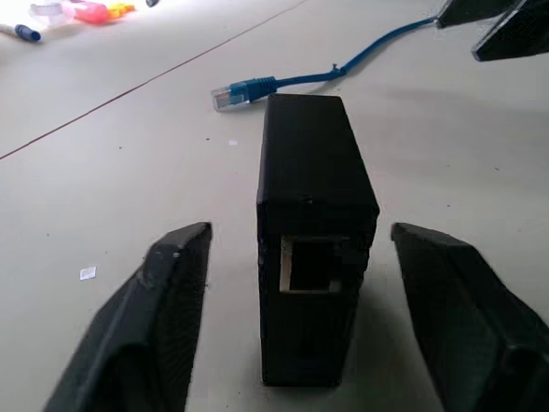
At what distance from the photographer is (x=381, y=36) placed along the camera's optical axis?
0.329 meters

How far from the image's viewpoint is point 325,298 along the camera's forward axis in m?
0.080

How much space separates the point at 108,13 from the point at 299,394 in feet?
1.631

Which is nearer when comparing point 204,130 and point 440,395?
point 440,395

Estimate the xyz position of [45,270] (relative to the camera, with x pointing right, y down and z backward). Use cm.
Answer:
(-8.1, 2.3, -12.9)

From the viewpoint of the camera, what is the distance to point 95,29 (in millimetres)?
411

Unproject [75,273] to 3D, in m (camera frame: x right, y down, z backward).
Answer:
(-0.069, 0.024, -0.127)

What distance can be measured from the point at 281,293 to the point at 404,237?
4.0cm

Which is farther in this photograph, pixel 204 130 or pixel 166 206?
pixel 204 130

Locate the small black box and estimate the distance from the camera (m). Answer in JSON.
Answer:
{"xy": [311, 227], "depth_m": 0.076}

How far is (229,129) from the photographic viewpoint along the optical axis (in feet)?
0.677

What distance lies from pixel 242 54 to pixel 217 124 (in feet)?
0.431

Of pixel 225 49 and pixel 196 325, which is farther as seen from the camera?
pixel 225 49

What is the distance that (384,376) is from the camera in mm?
93

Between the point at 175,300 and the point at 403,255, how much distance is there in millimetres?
59

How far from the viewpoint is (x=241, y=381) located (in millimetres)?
93

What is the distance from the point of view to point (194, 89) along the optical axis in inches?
10.09

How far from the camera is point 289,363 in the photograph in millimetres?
90
